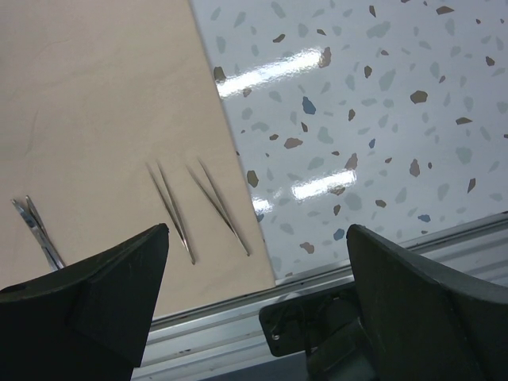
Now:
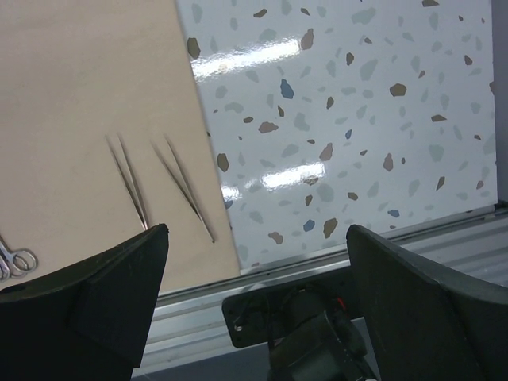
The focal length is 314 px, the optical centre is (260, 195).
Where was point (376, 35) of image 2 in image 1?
[393, 46]
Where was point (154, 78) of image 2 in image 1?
[185, 106]
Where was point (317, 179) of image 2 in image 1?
[343, 189]
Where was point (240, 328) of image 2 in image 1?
[277, 337]
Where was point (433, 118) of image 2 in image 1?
[458, 121]
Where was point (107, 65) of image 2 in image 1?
[144, 99]
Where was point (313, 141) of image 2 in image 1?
[337, 153]
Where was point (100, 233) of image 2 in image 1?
hidden
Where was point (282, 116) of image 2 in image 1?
[305, 131]
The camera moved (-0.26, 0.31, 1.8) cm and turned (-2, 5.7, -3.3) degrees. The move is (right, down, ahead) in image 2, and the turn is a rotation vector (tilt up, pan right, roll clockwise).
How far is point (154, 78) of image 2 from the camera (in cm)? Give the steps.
Match in image 1: (185, 106)
Lens distortion: small
Corrected for the turn = (185, 106) rotated by (2, -5.7, 3.3) degrees = (156, 86)
Parallax in y = 86 - 78 = 8 px, too small to triangulate
Estimated depth: about 31.3 cm
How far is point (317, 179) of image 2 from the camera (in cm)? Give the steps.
Match in image 1: (343, 189)
Lens distortion: small
Corrected for the turn = (343, 189) rotated by (2, -5.7, 3.3) degrees = (311, 182)
Parallax in x = 311 - 317 = -6 px, too small to triangulate
Estimated depth: about 35.8 cm
